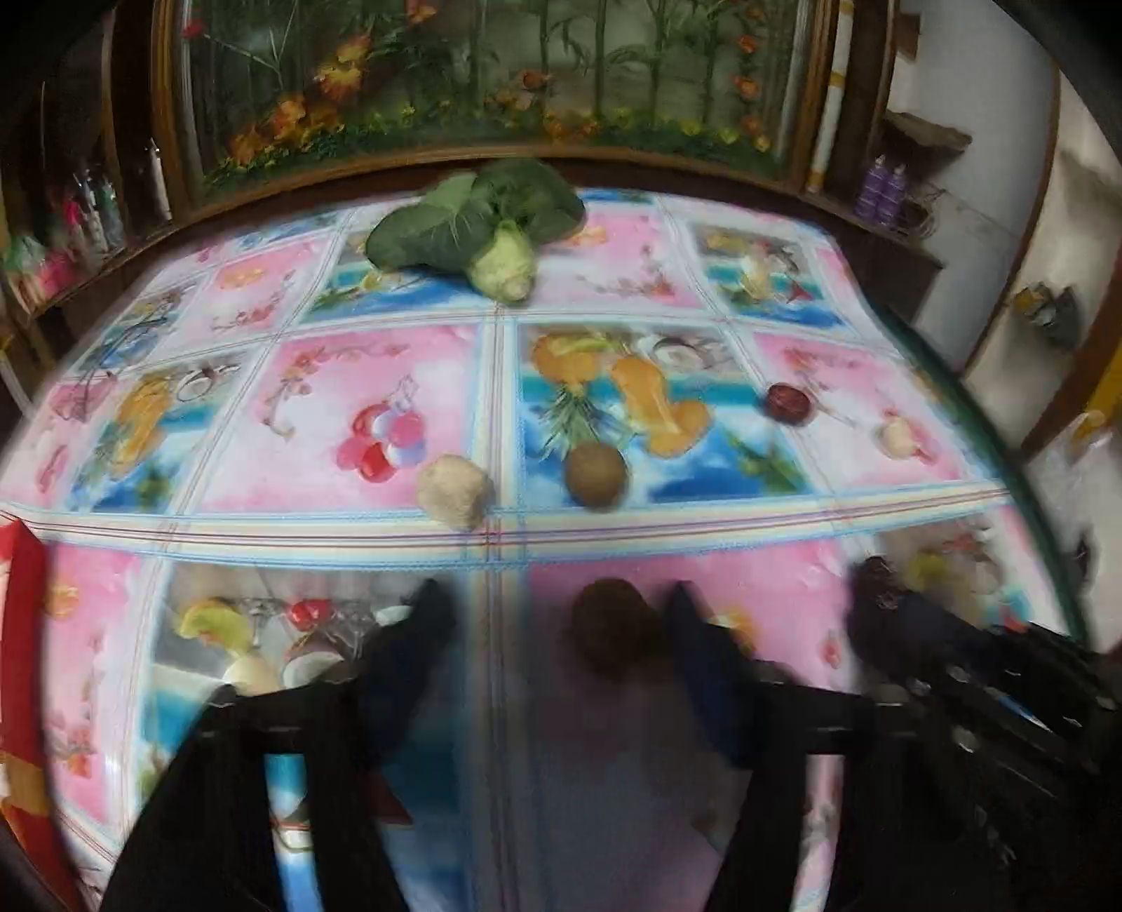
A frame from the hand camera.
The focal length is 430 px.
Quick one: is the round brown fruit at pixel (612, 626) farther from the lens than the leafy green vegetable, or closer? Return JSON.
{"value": "closer"}
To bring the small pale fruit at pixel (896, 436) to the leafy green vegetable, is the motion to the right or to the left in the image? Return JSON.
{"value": "left"}
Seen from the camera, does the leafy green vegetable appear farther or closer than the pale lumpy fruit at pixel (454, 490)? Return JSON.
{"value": "farther"}
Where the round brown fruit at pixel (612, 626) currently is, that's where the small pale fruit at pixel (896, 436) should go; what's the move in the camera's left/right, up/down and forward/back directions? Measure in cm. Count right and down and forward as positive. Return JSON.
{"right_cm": -16.5, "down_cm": 6.0, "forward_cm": -6.8}
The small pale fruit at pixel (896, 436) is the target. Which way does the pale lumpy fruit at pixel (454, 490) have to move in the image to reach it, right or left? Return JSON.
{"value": "right"}
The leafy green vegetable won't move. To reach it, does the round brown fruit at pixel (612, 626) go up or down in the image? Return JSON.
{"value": "up"}
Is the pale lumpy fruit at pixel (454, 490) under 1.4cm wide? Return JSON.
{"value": false}
